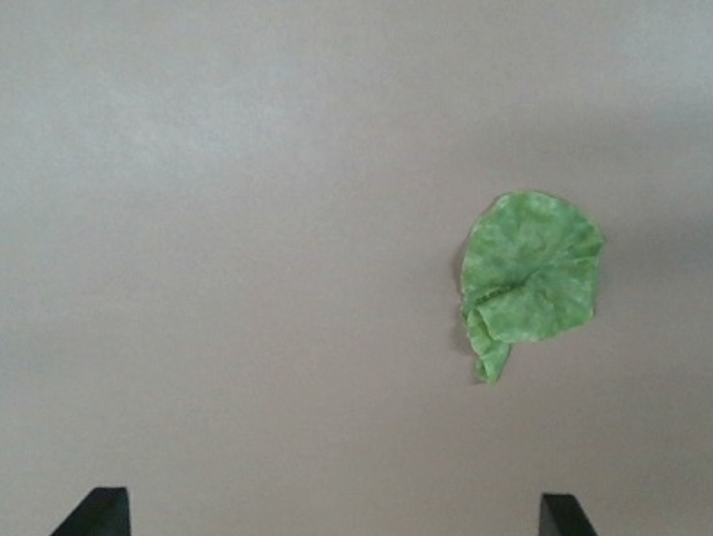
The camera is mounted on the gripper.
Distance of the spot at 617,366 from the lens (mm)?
around 524 millimeters

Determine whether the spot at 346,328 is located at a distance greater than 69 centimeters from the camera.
no

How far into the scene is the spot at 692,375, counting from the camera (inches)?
around 20.6 inches

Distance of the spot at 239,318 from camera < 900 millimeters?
yes

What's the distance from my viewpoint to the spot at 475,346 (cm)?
around 51.9 centimeters

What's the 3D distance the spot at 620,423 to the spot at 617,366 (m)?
around 0.047 meters

